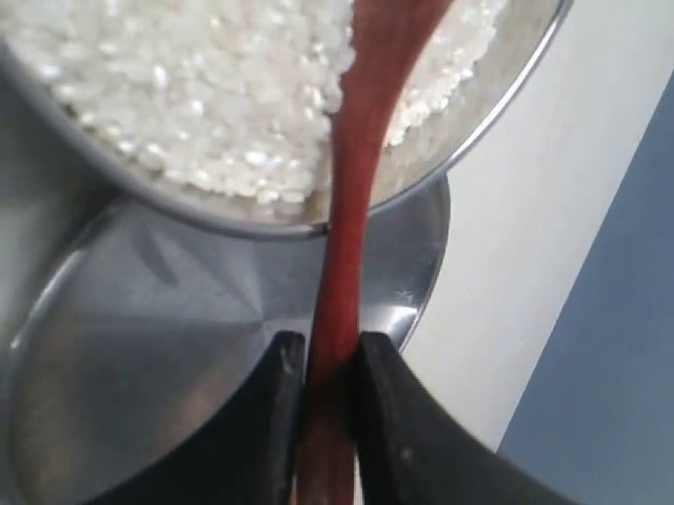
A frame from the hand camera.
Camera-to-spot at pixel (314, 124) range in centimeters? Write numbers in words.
ten centimetres
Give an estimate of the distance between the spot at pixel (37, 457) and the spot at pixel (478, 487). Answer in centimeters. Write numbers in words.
sixteen centimetres
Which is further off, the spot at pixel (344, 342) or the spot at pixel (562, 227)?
the spot at pixel (562, 227)
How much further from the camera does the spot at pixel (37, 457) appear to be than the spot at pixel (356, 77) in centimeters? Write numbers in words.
seven centimetres
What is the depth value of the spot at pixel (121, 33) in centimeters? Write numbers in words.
seven centimetres
